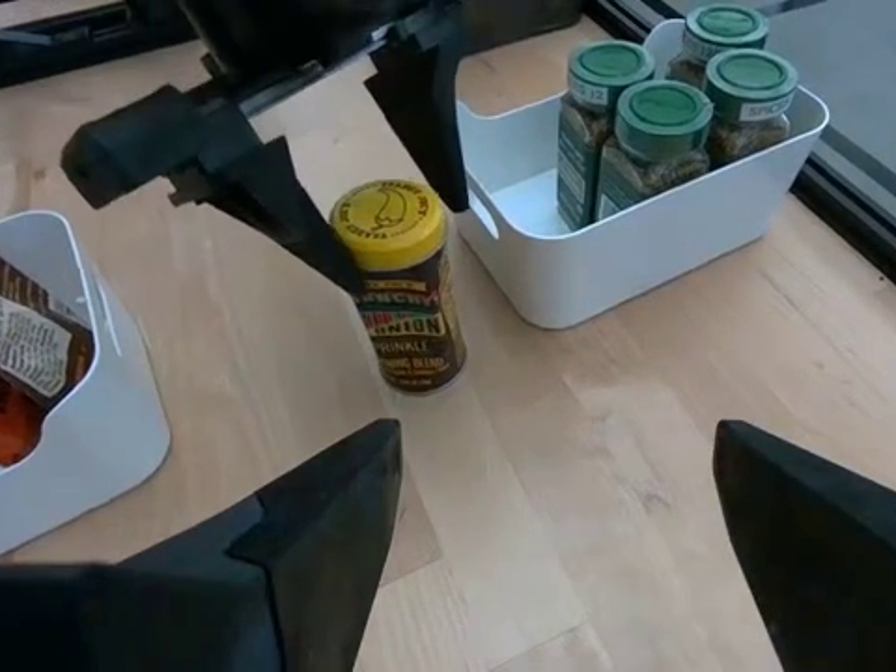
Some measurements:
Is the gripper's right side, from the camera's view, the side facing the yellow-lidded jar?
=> No.
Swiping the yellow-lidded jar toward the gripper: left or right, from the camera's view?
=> Right.
